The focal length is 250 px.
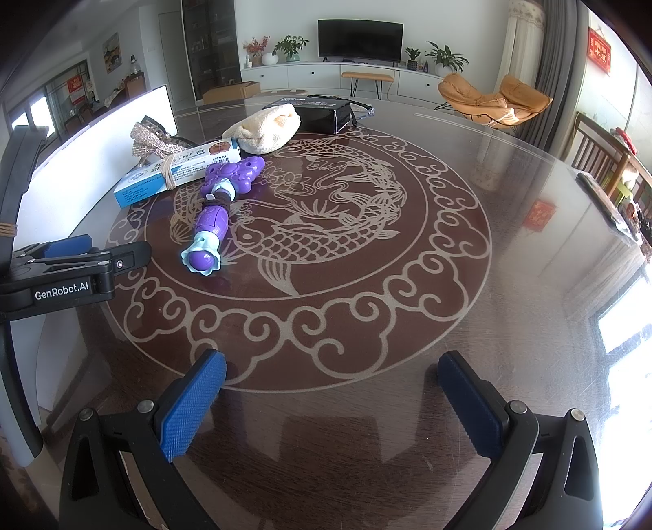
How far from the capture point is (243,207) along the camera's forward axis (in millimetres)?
181

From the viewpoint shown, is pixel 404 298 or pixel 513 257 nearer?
pixel 404 298

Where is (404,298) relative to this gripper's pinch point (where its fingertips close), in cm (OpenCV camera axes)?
(4.0, -2.6, 0.5)

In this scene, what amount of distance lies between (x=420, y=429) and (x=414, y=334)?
0.05 m

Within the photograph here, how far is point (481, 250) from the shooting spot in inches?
6.18

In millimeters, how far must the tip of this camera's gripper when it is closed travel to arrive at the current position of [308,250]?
61

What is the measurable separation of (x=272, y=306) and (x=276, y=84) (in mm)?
2914

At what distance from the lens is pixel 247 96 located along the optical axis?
2.00 m

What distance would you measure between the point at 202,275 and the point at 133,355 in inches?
2.69

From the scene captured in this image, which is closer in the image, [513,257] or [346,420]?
[346,420]

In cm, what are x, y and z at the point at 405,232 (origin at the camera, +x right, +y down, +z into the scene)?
(5.2, -3.2, 16.4)

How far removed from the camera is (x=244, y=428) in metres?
0.09

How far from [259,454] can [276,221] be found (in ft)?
0.47

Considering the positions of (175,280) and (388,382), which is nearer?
(388,382)

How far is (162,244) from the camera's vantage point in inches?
6.30

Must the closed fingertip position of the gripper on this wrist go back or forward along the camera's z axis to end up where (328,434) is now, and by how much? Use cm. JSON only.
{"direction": "back", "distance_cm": 3.6}

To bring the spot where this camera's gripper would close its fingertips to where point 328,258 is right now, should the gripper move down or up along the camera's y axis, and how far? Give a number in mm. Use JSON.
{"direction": "up", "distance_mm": 50}

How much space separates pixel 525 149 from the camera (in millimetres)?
318

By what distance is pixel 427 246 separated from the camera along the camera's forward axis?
0.516 feet

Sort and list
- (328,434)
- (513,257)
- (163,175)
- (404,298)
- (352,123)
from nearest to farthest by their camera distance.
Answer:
(328,434), (404,298), (513,257), (163,175), (352,123)

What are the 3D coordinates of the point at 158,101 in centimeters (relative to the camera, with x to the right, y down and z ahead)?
(-26.1, -27.2, 24.1)

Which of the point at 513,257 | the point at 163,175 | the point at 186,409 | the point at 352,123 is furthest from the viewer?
the point at 352,123

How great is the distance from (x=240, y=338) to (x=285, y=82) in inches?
113.69

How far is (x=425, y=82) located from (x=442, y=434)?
2677mm

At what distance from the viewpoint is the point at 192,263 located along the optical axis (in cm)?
13.1

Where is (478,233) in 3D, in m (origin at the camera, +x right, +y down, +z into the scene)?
(0.114, -0.036, 0.167)

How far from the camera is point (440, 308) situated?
130mm
